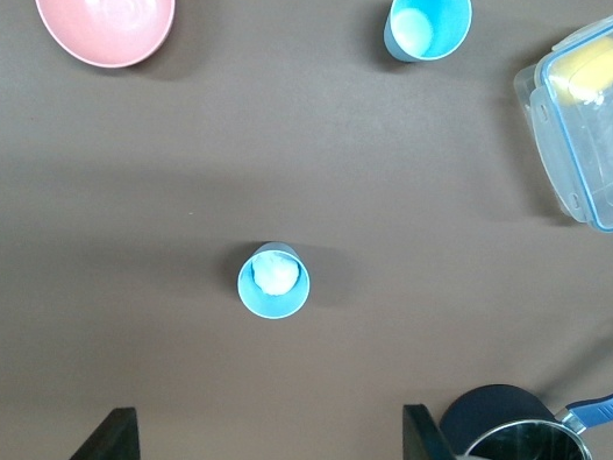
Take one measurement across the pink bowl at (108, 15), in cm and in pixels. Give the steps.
True size ≈ 12.7 cm
Edge pixels: (41, 16), (172, 16)
Apparent size = 172 - 41 = 131 px
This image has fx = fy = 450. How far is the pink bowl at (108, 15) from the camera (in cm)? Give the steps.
Distance = focal length * true size / apparent size = 450 * 12.7 / 131 = 43.6 cm
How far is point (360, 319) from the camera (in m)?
0.575
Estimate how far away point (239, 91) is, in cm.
50.2
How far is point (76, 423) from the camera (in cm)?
60.8
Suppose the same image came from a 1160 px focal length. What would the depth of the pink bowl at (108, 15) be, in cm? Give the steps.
Distance = focal length * true size / apparent size = 1160 * 12.7 / 131 = 112.5 cm
